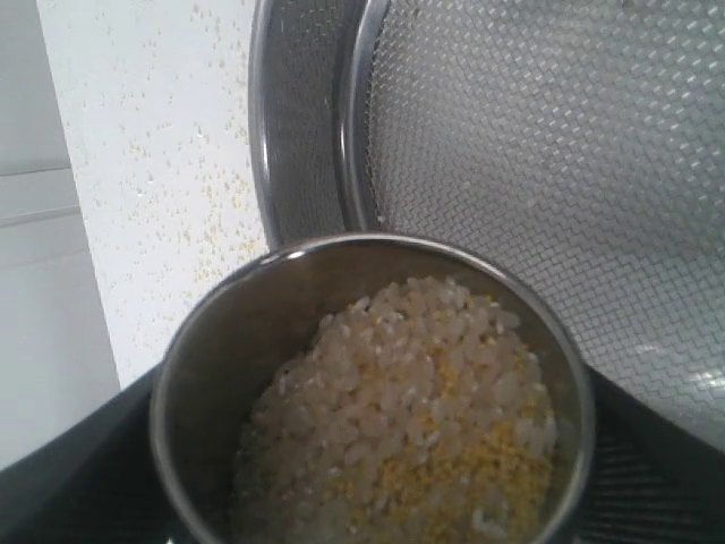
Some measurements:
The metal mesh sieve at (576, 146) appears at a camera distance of 6.0 inches.
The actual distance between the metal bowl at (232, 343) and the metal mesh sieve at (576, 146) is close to 4.1 inches.
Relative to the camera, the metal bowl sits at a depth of 4.0 inches.
